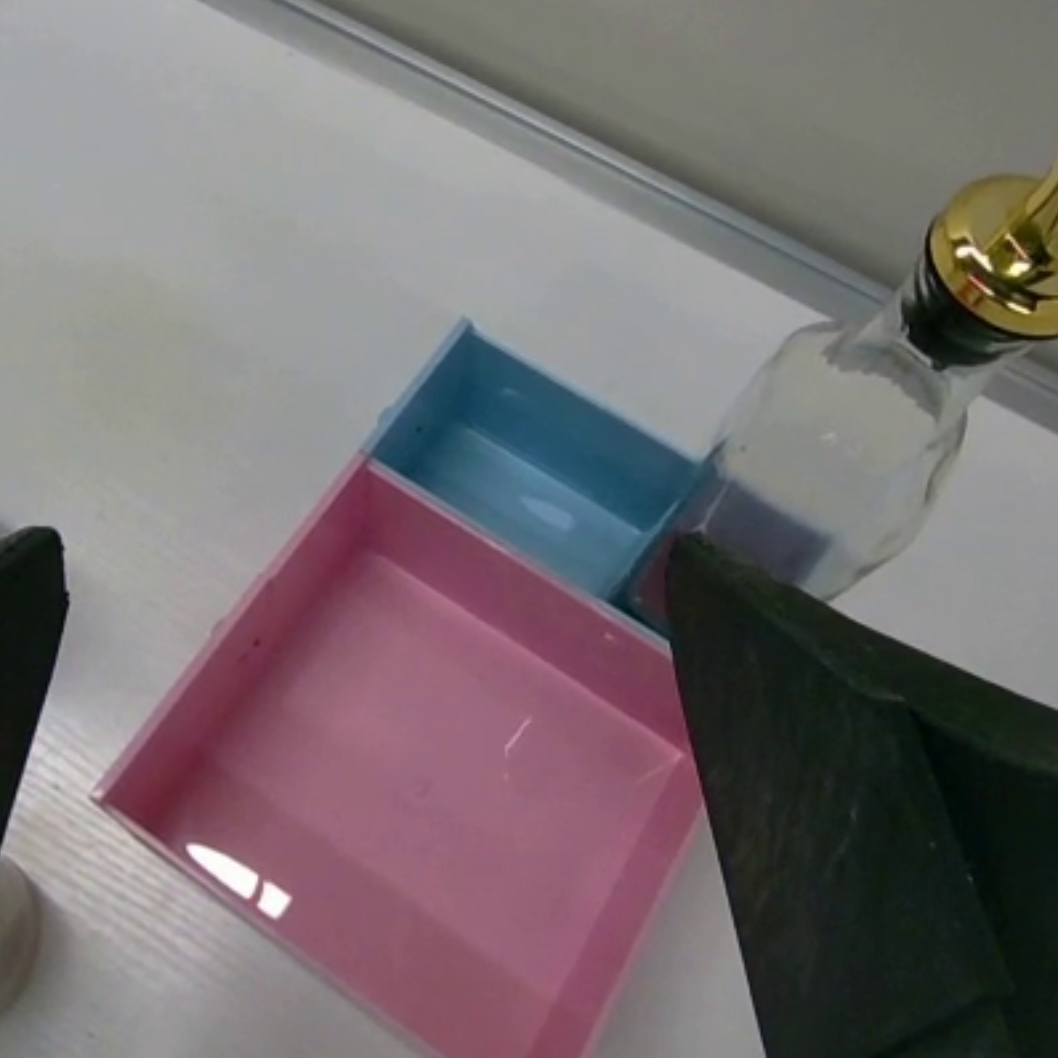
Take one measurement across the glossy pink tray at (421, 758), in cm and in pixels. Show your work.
Real span ≈ 16.1 cm
Opposite edges: (313, 961), (581, 597)
Span in pixels = √((581 - 313)² + (961 - 597)²) = 452 px
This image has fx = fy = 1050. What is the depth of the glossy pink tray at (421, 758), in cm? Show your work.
Distance = focal length · real span / span in pixels = 1050 · 16.1 / 452 = 37.4 cm
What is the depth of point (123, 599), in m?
0.428
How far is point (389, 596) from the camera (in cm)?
43.6
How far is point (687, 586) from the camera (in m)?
0.138
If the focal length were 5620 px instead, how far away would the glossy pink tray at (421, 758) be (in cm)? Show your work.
Distance = focal length · real span / span in pixels = 5620 · 16.1 / 452 = 200.2 cm
